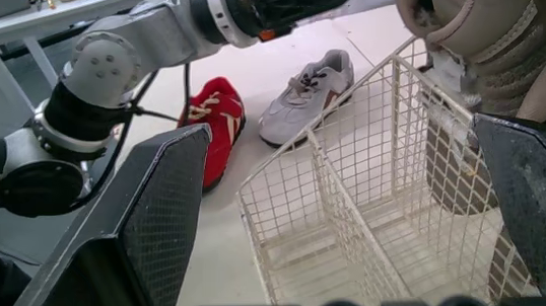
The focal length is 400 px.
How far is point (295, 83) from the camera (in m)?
0.510
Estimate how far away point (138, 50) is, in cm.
30.4
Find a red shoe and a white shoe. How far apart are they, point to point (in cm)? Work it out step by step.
Red shoe: at (217, 107), depth ≈ 47.5 cm
White shoe: at (323, 80), depth ≈ 50.1 cm
Difference across the image ≈ 13.2 cm
Depth difference = 50.1 - 47.5 = 2.6 cm
Distance = √(difference across the image² + depth difference²) = √(13.2² + 2.6²) = 13.5 cm
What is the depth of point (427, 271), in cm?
34.1
